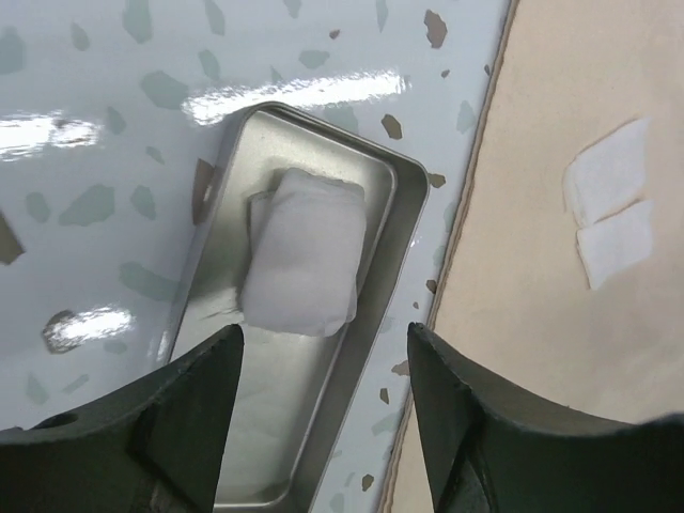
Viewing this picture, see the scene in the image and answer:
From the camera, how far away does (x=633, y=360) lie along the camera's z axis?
1.118ft

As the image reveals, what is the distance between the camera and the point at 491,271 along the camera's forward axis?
0.248 m

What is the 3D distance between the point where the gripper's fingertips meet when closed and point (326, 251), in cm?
5.0

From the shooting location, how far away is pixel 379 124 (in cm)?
19.8

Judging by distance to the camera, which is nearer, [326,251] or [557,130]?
[326,251]

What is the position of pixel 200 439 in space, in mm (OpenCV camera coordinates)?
(-36, 44, 100)

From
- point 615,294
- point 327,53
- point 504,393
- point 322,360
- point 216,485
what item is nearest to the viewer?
point 504,393

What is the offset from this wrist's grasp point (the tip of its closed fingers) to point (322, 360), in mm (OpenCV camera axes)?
(-6, 29, 71)

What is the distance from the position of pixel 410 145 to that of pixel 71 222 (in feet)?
0.500

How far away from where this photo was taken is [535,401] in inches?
3.15

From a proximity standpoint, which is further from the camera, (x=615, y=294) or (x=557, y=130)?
(x=615, y=294)

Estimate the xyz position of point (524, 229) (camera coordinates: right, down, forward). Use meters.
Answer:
(0.105, -0.018, 0.250)

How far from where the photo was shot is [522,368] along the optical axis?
28.3 cm

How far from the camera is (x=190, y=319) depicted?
0.186 m

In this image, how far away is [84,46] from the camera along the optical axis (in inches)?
5.72

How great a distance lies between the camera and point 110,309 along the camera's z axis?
0.171m

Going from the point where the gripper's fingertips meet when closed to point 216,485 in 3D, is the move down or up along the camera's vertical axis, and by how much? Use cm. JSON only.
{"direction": "down", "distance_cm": 3.8}

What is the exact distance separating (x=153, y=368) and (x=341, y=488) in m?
0.139

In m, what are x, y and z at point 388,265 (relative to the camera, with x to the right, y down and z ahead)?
(0.020, 0.003, 0.209)

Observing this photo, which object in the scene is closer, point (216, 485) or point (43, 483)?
point (43, 483)

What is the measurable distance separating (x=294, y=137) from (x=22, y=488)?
0.157 meters

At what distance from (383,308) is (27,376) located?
0.501 feet

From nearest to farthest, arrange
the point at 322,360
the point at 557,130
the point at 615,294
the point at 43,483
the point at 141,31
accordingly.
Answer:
the point at 43,483 → the point at 141,31 → the point at 322,360 → the point at 557,130 → the point at 615,294

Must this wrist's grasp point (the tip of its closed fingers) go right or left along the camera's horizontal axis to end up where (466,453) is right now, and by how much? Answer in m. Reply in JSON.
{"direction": "right", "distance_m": 0.031}

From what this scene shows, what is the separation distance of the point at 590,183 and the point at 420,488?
0.743 ft

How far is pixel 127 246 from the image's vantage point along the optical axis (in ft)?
0.550

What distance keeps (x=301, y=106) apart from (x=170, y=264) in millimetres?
88
